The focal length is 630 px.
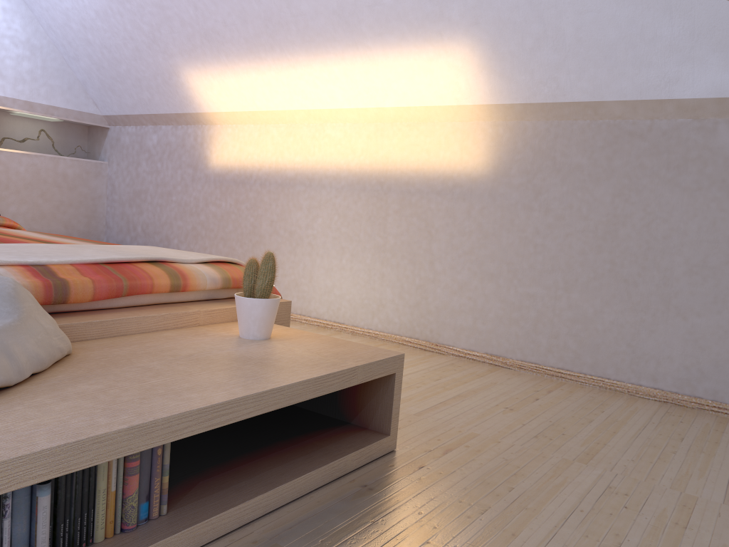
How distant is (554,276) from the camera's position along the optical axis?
3066mm

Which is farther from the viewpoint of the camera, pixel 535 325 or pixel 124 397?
pixel 535 325

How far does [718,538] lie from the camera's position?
1551mm

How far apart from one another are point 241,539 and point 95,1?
381 cm

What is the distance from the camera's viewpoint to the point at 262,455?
5.52 ft

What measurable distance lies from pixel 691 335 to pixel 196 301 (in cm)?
208

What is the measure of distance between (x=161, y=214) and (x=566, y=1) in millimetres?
3228

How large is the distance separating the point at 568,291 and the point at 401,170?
1136mm

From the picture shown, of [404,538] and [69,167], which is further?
[69,167]

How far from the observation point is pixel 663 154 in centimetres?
277

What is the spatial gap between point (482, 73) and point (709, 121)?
1.02 m

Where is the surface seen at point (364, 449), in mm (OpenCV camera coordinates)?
(-1, 501, 1801)

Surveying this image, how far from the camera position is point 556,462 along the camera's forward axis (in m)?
1.97

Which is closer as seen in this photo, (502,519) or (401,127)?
(502,519)

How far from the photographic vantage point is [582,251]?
118 inches

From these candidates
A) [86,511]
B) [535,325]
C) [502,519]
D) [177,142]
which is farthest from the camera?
[177,142]

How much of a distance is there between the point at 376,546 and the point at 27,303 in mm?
974

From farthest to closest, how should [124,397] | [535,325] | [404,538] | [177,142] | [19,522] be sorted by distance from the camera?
[177,142] > [535,325] > [404,538] > [124,397] > [19,522]

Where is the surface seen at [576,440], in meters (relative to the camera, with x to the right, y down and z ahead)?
(0.73, 0.58, 2.19)

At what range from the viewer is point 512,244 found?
125 inches

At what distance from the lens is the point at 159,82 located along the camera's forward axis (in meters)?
4.32

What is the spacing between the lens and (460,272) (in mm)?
3344

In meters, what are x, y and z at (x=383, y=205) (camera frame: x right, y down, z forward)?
(0.11, -0.39, 3.60)
